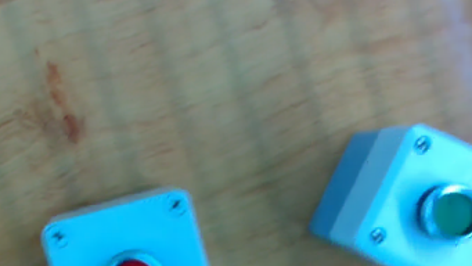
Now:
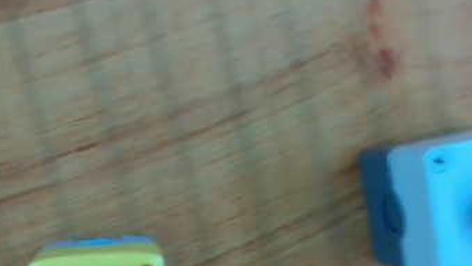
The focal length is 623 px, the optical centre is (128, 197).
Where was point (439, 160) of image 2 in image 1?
[59, 235]
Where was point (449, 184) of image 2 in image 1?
[72, 259]
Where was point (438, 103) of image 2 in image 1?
[127, 162]
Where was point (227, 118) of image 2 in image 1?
out of view
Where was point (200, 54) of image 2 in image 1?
out of view
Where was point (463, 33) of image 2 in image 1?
[145, 94]
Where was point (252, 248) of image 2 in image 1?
out of view
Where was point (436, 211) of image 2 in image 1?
out of view
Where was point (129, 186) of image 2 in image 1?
out of view
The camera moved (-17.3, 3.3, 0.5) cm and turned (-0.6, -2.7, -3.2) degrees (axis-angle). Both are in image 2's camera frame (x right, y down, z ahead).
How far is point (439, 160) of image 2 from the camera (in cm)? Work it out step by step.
Match in image 1: (59, 235)
Lens distortion: small
Corrected for the turn = (59, 235) rotated by (0.6, 2.7, 3.2) degrees = (87, 225)
Disparity in x = 87 − 439 = -352 px
Pixels from centre = 87 − 128 = -41 px
Depth = (focal length × move right − pixels from centre × move ahead) ÷ disparity = (623 × (-17.3) − (-41) × 0.5) ÷ (-352) = (-10777.9 − (-20.5)) ÷ (-352) = -10757.4 ÷ (-352) = 30.6 cm
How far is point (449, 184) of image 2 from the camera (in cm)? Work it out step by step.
Match in image 1: (72, 259)
Lens distortion: small
Corrected for the turn = (72, 259) rotated by (0.6, 2.7, 3.2) degrees = (98, 250)
Disparity in x = 98 − 449 = -351 px
Pixels from centre = 98 − 128 = -30 px
Depth = (focal length × move right − pixels from centre × move ahead) ÷ disparity = (623 × (-17.3) − (-30) × 0.5) ÷ (-351) = (-10777.9 − (-15)) ÷ (-351) = -10762.9 ÷ (-351) = 30.7 cm
